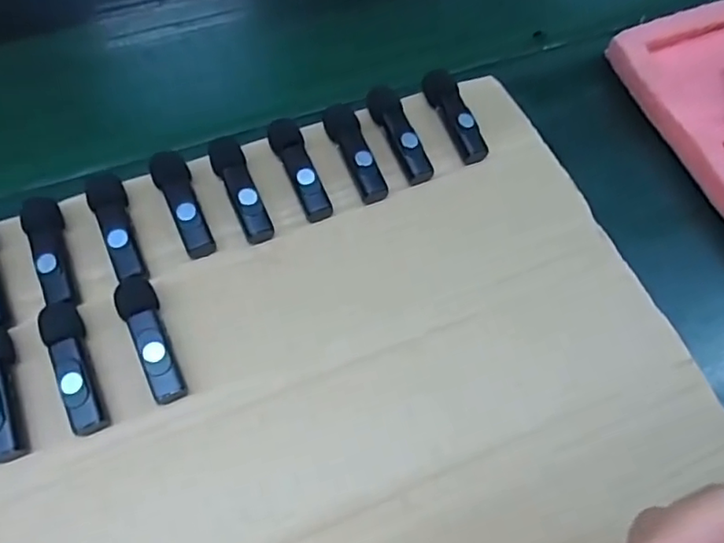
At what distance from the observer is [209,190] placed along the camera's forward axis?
334mm

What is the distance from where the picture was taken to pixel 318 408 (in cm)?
28.6

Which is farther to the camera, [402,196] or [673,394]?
[402,196]

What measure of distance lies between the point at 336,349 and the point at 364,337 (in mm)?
16

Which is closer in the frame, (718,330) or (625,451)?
(625,451)

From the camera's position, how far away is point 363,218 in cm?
33.6

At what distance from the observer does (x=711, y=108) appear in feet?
1.37

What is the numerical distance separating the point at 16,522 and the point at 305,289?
168 millimetres

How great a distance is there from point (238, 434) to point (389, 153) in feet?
0.60

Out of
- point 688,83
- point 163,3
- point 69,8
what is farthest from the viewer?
point 69,8

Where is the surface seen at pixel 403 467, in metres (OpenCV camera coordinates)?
(0.019, 0.092, 0.280)

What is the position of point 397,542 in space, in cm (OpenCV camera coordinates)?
(1.6, 12.2, 26.7)

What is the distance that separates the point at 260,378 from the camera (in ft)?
0.96

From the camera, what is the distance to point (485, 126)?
14.55 inches

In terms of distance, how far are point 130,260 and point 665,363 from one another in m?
0.28

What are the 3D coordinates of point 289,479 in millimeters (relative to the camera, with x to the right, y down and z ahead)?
(-33, 95, 272)

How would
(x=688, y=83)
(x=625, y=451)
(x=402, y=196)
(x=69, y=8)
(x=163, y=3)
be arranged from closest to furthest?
(x=625, y=451) → (x=402, y=196) → (x=688, y=83) → (x=163, y=3) → (x=69, y=8)

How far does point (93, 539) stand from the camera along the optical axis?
0.26 metres

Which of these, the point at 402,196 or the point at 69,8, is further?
the point at 69,8

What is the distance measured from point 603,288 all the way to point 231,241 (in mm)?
205

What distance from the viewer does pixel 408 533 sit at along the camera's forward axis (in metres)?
0.27

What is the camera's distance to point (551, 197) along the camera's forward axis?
34.4 centimetres

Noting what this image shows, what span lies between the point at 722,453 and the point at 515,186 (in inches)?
6.79
